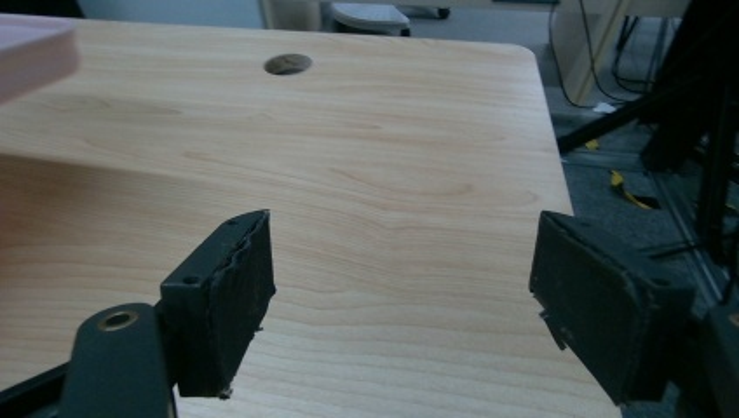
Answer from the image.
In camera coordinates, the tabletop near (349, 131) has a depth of 12.2 inches.
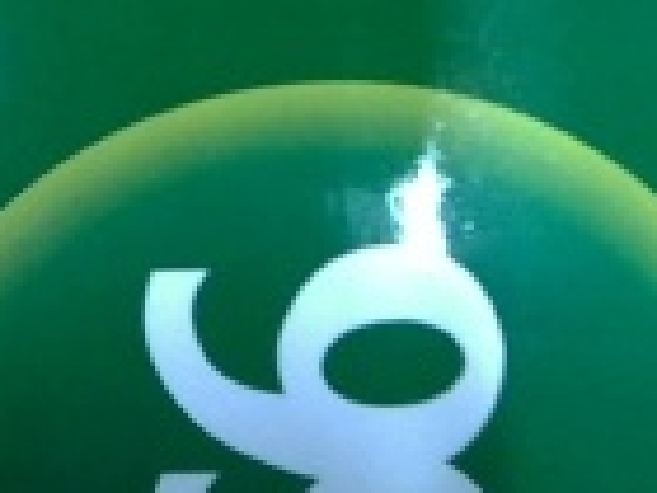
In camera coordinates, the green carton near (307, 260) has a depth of 2.5 inches.
